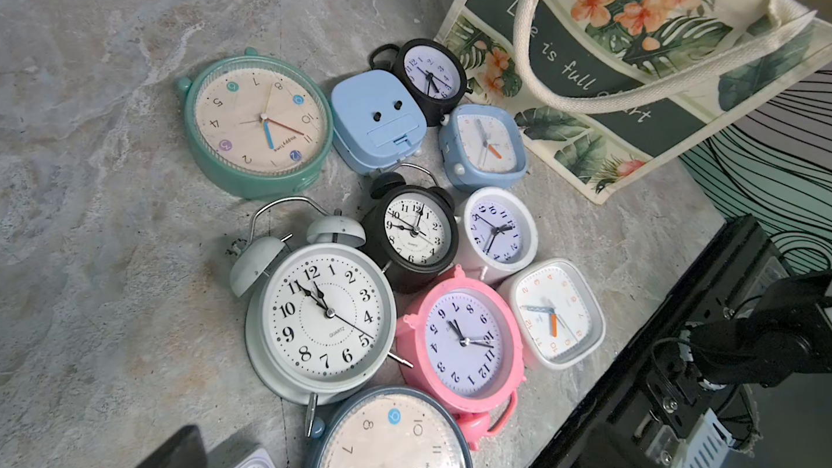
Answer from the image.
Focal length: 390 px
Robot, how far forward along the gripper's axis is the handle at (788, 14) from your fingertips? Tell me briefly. Roughly 252 mm.
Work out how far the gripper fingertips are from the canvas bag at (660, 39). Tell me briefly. Around 384 mm, I'd say.
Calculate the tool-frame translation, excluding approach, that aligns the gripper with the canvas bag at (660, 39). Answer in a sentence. It's 230 mm to the right and 61 mm up.
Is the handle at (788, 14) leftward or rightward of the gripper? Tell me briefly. Easy: right.
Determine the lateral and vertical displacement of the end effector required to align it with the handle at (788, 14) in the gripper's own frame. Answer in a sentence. To center the handle at (788, 14) on the tool axis, the gripper moves 287 mm to the right and 80 mm up.
